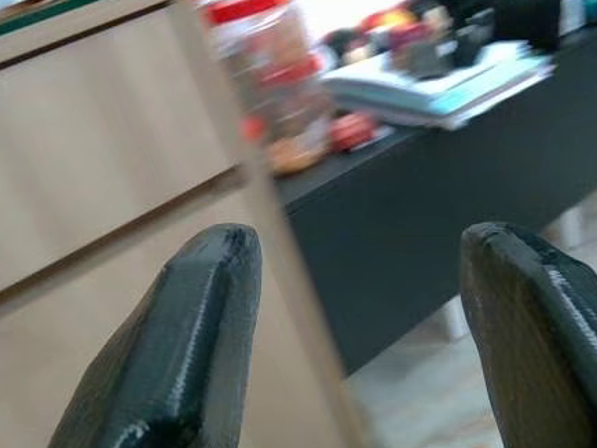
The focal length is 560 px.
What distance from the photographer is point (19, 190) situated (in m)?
0.423

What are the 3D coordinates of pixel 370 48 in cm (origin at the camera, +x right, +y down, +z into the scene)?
(14.0, -34.1, 106.3)

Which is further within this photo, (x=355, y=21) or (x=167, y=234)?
(x=355, y=21)

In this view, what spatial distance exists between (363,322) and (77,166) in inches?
22.47

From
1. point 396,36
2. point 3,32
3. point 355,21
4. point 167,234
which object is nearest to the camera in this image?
point 3,32

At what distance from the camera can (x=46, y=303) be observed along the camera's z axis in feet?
1.516

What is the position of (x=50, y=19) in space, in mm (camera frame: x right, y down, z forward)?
(-177, -146, 399)

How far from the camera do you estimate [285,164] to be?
33.41 inches

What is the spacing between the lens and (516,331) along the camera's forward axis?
0.250ft

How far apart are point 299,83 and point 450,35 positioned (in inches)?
11.09

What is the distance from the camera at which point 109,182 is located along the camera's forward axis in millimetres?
456

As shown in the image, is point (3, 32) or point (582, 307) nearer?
point (582, 307)

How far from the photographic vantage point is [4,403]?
472 millimetres

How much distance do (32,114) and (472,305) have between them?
1.297 feet

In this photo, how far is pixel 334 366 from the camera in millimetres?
666

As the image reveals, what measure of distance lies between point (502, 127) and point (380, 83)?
21.7 centimetres

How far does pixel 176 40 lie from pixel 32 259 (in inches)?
8.13

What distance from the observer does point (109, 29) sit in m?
0.419

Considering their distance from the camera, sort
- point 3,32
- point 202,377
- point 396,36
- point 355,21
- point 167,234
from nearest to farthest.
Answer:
1. point 202,377
2. point 3,32
3. point 167,234
4. point 396,36
5. point 355,21

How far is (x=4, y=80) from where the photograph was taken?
1.294 ft

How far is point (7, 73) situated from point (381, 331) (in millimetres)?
687

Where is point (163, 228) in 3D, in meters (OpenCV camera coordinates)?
(-0.118, 0.003, 0.496)

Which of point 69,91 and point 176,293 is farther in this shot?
point 69,91
